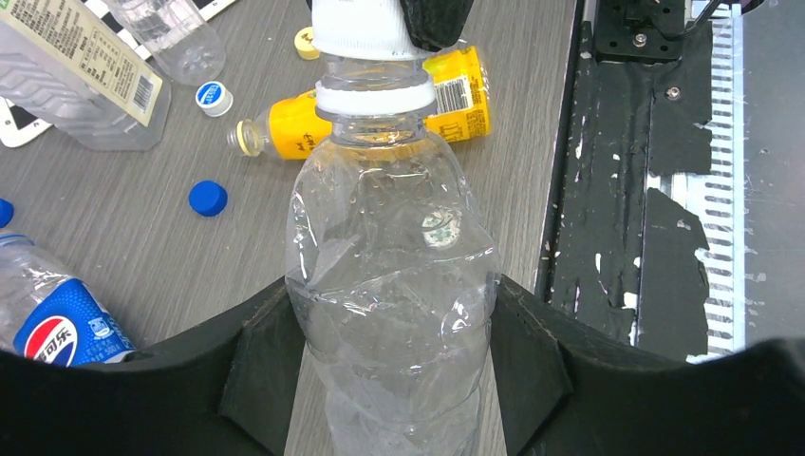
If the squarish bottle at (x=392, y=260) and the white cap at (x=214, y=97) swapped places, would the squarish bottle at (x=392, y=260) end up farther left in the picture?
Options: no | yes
yes
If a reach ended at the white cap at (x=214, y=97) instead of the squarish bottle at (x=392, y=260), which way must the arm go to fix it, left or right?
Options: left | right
right
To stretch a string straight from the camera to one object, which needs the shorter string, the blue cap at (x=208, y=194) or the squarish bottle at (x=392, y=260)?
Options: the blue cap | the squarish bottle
the squarish bottle
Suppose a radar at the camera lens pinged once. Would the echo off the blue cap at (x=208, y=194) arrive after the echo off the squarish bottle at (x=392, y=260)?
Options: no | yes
yes
